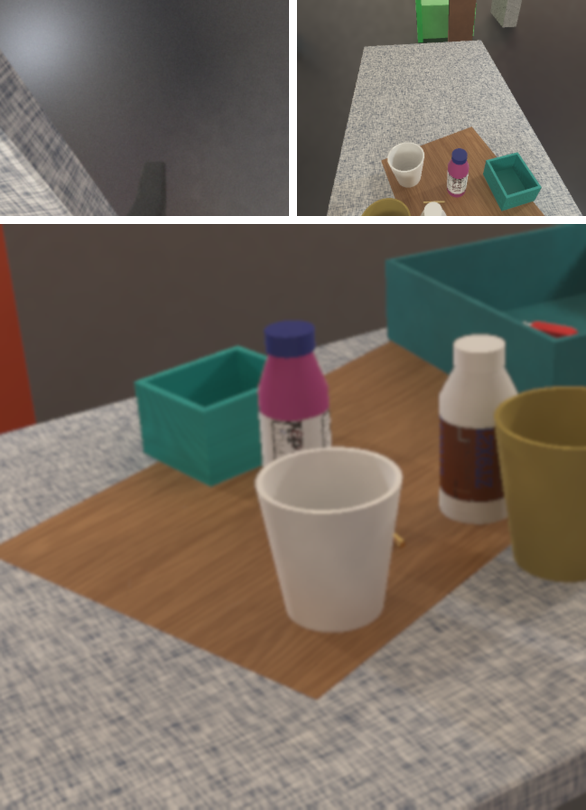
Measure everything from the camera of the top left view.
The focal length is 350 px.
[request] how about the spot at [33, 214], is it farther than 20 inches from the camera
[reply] no
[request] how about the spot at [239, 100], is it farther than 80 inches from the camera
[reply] no
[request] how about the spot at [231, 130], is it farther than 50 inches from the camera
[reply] no
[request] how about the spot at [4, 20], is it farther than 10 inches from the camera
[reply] yes
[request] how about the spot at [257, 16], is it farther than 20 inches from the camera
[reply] yes
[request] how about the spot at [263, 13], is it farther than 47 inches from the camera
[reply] no
